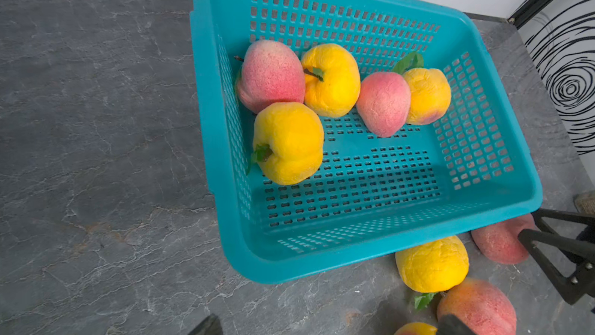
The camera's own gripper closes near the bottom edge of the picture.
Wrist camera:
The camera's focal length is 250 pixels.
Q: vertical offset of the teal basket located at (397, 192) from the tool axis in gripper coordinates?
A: 79 millimetres down.
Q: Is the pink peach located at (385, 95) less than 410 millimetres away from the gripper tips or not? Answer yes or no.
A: Yes.
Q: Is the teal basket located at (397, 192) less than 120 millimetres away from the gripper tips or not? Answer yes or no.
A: No.
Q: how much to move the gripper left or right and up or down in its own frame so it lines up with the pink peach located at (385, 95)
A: 66 millimetres right, then 41 millimetres up.
